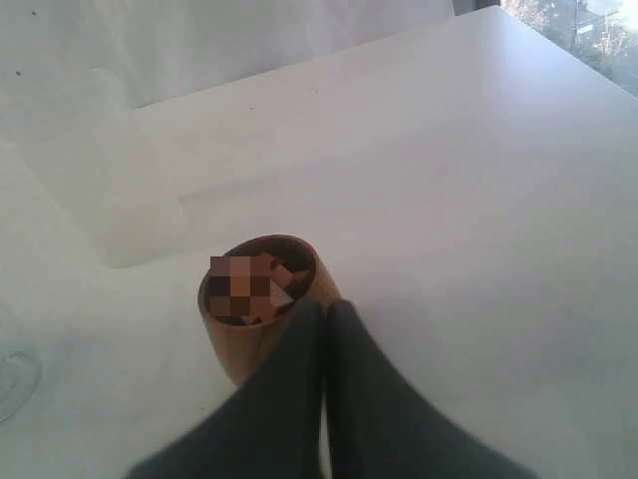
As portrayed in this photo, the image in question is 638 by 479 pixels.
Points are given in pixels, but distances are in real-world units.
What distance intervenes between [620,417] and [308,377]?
0.222 metres

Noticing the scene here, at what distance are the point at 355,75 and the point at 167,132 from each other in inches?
10.13

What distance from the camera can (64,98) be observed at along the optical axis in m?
0.387

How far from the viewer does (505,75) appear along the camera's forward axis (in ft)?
1.733

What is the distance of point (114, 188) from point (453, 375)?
0.296 m

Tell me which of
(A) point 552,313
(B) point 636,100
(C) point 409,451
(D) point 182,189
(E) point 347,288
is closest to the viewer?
(C) point 409,451

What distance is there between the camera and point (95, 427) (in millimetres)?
313

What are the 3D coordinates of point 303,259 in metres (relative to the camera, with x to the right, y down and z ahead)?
(-0.008, 0.023, 0.264)

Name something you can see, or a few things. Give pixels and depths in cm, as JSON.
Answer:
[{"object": "wooden cup", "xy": [237, 351], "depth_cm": 24.0}]

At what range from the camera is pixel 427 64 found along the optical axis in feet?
1.977

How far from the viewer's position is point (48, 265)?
1.553 ft

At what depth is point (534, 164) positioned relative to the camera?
1.312 feet

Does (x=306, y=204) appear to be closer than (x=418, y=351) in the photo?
No

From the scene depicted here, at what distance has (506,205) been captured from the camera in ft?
1.217

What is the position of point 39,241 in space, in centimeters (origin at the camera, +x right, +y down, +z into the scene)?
(-28.8, 2.5, 51.2)

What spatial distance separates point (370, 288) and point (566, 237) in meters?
0.135

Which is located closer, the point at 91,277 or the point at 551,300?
the point at 551,300

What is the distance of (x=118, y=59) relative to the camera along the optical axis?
0.698 metres
